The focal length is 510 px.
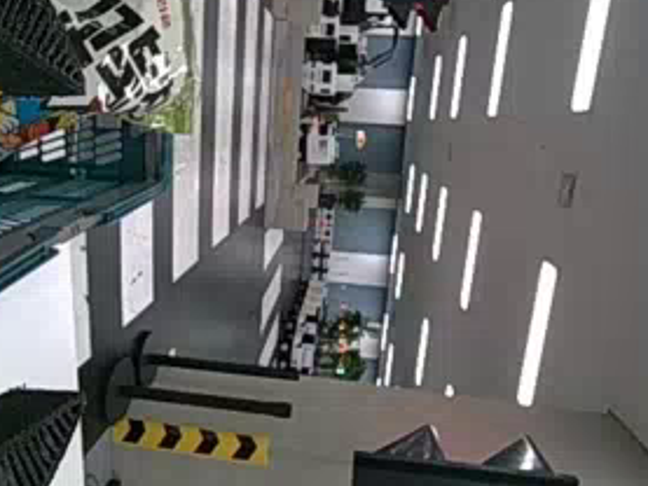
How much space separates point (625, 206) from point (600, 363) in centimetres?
97.0

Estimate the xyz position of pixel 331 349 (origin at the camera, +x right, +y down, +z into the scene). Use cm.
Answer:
(11.8, 225.5, 1081.0)

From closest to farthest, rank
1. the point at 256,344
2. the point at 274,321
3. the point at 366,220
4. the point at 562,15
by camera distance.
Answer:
the point at 562,15 < the point at 256,344 < the point at 274,321 < the point at 366,220

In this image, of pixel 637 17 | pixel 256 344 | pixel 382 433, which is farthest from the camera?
pixel 256 344

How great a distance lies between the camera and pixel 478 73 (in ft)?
23.34

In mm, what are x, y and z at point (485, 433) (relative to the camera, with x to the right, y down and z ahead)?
(847, 1014, 2779)

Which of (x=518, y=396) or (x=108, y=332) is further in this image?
(x=518, y=396)

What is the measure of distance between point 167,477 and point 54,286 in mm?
2309

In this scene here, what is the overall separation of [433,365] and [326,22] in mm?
5948

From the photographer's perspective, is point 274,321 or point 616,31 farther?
point 274,321

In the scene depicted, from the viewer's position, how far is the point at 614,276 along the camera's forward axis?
127.08 inches

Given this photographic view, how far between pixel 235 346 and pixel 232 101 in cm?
264.7

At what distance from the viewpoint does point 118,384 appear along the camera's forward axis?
240.2 cm

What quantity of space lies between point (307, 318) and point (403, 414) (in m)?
7.69

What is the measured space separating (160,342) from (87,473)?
0.97 meters

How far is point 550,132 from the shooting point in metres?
4.42

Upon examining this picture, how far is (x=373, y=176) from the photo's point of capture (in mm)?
12444

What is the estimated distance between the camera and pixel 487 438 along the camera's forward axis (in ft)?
8.96

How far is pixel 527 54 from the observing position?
5189mm

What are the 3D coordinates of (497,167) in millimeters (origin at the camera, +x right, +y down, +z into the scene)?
(1916, -853, 5890)

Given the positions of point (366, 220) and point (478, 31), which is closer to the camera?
point (478, 31)

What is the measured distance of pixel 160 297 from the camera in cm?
301.2

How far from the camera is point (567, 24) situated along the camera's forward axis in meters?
4.29
